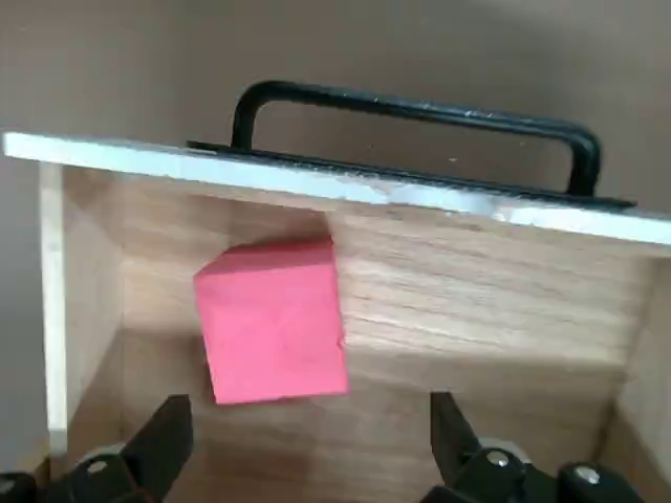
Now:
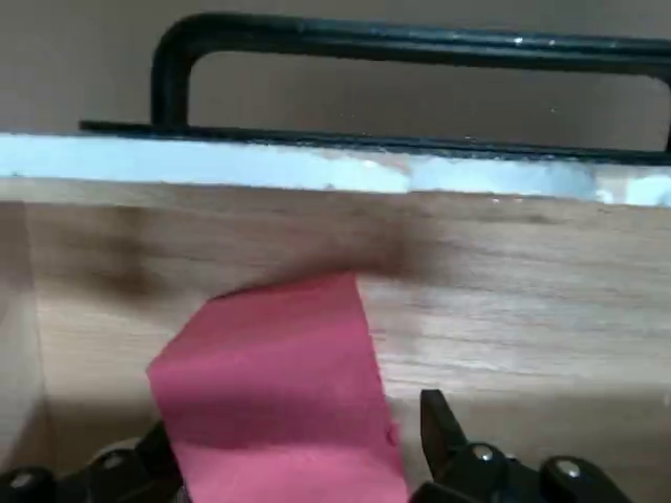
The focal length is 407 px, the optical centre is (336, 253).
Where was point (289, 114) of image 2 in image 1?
[311, 129]
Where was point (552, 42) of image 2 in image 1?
[489, 115]
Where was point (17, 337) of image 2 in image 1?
[112, 279]
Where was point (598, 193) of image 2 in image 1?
[496, 214]
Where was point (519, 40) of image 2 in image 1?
[468, 113]
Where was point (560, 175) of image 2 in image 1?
[480, 201]
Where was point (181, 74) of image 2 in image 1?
[252, 115]
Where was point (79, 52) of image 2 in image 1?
[149, 66]
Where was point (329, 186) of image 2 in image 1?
[341, 197]
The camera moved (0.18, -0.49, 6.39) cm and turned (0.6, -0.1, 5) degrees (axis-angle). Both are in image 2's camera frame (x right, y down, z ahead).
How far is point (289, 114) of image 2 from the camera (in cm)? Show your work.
Match in image 1: (311, 129)
Lens distortion: small
Without the rotation = (311, 129) rotated by (-0.6, 0.1, -5) degrees = (301, 136)
Shift in y = 136 − 114 = 22 px
Pixels from centre = 136 − 253 = -117 px
Depth = (focal length × move down − pixels from centre × move ahead) ÷ shift = (407 × (-0.49) − (-117) × 6.39) ÷ 22 = (-199.43 − (-747.63)) ÷ 22 = 548.2 ÷ 22 = 24.9 cm
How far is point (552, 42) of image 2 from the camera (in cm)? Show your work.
Match in image 1: (489, 115)
Lens distortion: small
Without the rotation = (489, 115) rotated by (-0.6, 0.1, -5) degrees = (477, 107)
Shift in x = 477 − 552 = -75 px
Pixels from centre = 477 − 336 = 141 px
Depth = (focal length × move right − pixels from centre × move ahead) ÷ shift = (407 × 0.18 − 141 × 6.39) ÷ (-75) = (73.26 − 900.99) ÷ (-75) = -827.73 ÷ (-75) = 11.0 cm
